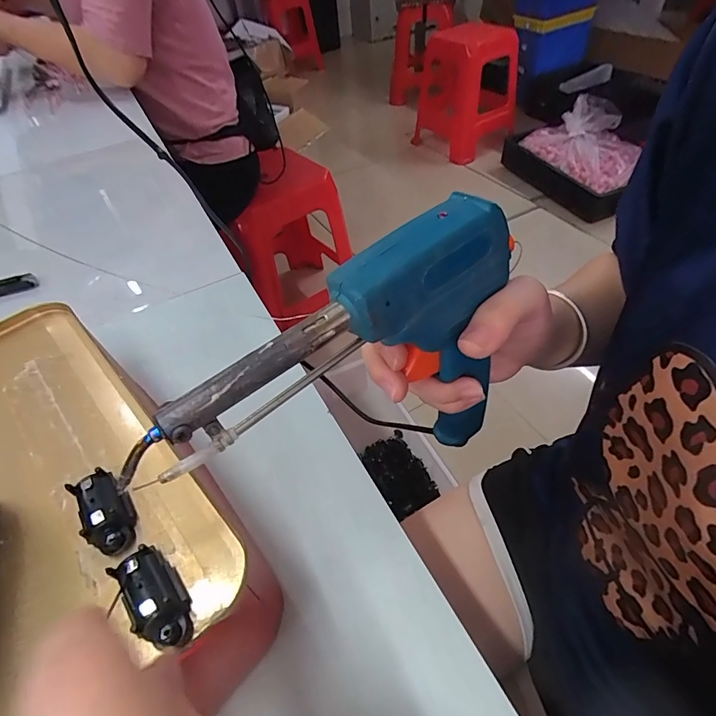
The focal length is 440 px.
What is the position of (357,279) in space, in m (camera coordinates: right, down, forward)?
(0.000, -0.030, 0.168)

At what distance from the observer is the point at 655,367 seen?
0.219 metres

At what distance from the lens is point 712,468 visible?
19.5cm

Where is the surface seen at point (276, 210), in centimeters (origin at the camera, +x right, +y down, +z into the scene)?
(-19.5, -35.5, 105.3)

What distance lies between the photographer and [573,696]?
32.8 cm

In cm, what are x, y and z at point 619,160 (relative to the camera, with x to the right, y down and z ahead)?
(96.2, -72.9, 161.4)

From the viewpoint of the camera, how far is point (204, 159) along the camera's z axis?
90.9cm

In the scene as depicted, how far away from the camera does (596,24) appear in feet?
6.754

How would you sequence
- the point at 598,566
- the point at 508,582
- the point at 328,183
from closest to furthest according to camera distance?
the point at 598,566 < the point at 508,582 < the point at 328,183

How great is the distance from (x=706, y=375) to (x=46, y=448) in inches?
12.08

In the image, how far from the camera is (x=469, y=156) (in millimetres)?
2032

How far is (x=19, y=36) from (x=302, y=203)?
57.5 cm

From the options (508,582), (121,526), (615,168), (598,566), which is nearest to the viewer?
(121,526)

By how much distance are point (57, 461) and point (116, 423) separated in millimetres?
29

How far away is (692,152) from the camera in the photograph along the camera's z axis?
0.220m

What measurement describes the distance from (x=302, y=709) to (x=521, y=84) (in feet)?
8.661

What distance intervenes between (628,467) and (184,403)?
24.5 centimetres

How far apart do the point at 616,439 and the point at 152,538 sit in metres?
0.252

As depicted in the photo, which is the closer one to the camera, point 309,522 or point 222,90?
point 309,522

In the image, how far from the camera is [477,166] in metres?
2.029

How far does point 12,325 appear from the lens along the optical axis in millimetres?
268

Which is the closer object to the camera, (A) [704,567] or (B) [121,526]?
(B) [121,526]

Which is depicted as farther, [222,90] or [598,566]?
[222,90]
